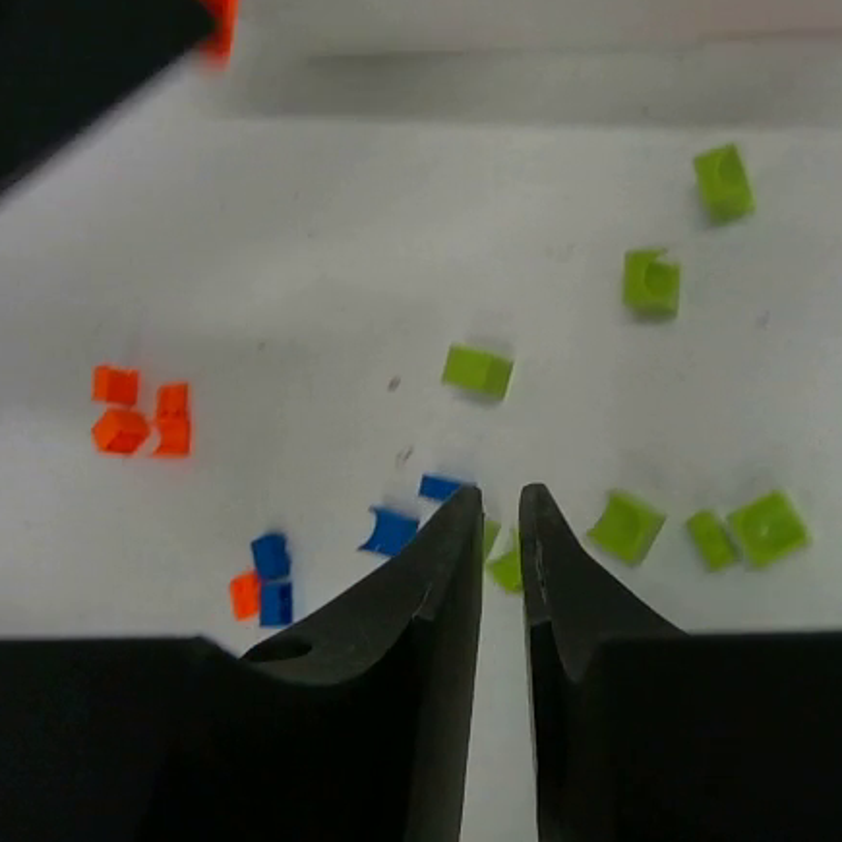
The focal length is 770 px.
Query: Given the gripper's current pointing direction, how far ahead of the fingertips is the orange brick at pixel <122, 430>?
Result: Roughly 11.7 cm ahead of the tips.
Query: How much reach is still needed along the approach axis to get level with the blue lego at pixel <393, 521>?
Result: 5.7 cm in the pointing direction.
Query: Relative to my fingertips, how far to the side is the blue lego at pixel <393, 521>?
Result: Just about 4.1 cm left.
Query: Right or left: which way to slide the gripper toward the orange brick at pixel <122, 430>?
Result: Left, no doubt.
